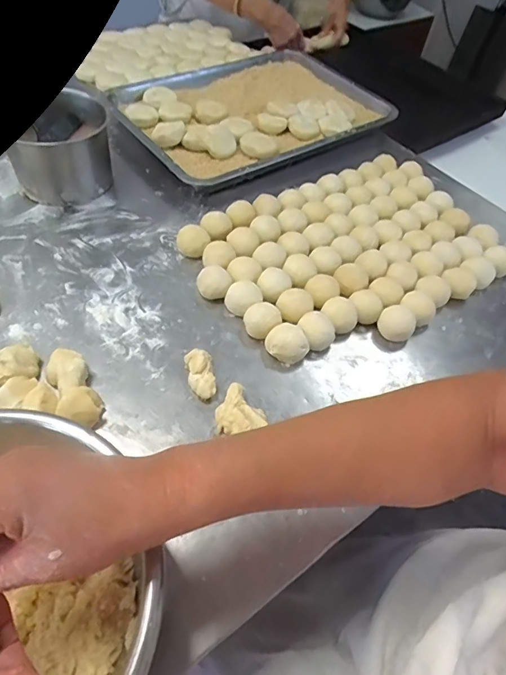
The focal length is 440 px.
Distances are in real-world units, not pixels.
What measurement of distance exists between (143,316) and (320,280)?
9.13 inches

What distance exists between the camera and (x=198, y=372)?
0.49 m

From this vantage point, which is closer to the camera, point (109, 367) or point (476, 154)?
point (109, 367)

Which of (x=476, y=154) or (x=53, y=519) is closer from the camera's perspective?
(x=53, y=519)

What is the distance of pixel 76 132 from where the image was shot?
665 millimetres

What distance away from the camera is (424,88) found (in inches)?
50.25

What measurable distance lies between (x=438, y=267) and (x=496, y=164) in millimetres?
716

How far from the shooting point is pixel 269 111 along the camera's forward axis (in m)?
0.81

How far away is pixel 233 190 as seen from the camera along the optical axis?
72.3 centimetres

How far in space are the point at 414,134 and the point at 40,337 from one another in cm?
132.1

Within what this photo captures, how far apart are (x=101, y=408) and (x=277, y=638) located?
0.34 meters

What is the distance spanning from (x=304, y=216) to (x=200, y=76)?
439 millimetres

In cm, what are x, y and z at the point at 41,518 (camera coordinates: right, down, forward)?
(-11.1, 9.5, 22.9)

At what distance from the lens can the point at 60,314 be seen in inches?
21.10

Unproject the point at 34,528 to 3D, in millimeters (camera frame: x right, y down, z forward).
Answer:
(-115, 100, 229)

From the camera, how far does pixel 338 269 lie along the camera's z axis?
602mm

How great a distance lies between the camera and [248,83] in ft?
2.97

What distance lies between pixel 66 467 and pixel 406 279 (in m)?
0.50

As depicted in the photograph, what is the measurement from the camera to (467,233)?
671 millimetres

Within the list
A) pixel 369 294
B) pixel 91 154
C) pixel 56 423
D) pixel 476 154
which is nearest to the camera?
pixel 56 423

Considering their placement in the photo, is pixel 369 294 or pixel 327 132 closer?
pixel 369 294

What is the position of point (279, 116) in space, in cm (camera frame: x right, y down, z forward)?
(4.9, -40.6, 80.2)

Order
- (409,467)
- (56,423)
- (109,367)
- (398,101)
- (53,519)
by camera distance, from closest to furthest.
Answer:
(53,519)
(409,467)
(56,423)
(109,367)
(398,101)
